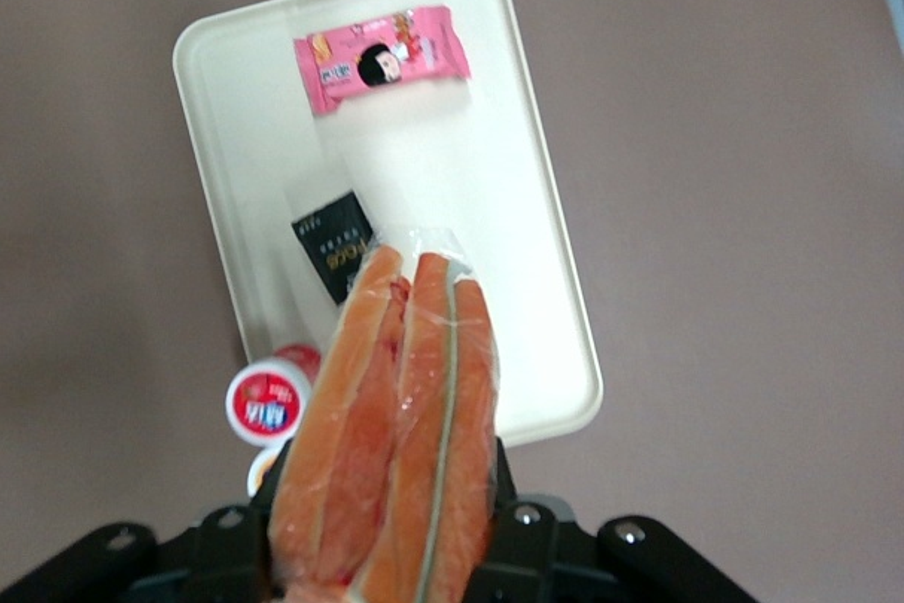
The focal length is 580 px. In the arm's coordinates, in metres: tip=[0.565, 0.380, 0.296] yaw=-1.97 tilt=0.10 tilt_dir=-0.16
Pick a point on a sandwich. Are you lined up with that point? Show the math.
Sandwich: pixel (390, 428)
Where the gripper would land: (398, 461)
Error right in the image ≈ 0.002 m
Error up in the image ≈ 0.017 m
Image right, in the arm's axes = (cos(yaw), sin(yaw)) = (cos(-1.97), sin(-1.97)) = (-0.389, -0.921)
Image up, in the arm's axes = (-sin(yaw), cos(yaw)) = (0.921, -0.389)
Move = error right × image right + error up × image up = 0.002 × (-0.389, -0.921) + 0.017 × (0.921, -0.389) = (0.015, -0.008) m
Goal = tip + move = (0.565, 0.380) + (0.015, -0.008) = (0.580, 0.372) m
Length of the move = √(0.015² + (-0.008)²) = 0.017 m
Lined up (within 0.02 m)? 0.017 < 0.02, so yes
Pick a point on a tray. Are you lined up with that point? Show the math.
Tray: pixel (530, 247)
Where the gripper would land: (398, 461)
Error right in the image ≈ 0.078 m
Error up in the image ≈ 0.054 m
Image right, in the arm's axes = (cos(yaw), sin(yaw)) = (cos(-1.97), sin(-1.97)) = (-0.389, -0.921)
Image up, in the arm's axes = (-sin(yaw), cos(yaw)) = (0.921, -0.389)
Move = error right × image right + error up × image up = 0.078 × (-0.389, -0.921) + 0.054 × (0.921, -0.389) = (0.019, -0.093) m
Goal = tip + move = (0.565, 0.380) + (0.019, -0.093) = (0.584, 0.287) m
Length of the move = √(0.019² + (-0.093)²) = 0.095 m
Lined up (within 0.02 m)? 0.095 ≥ 0.02, so no
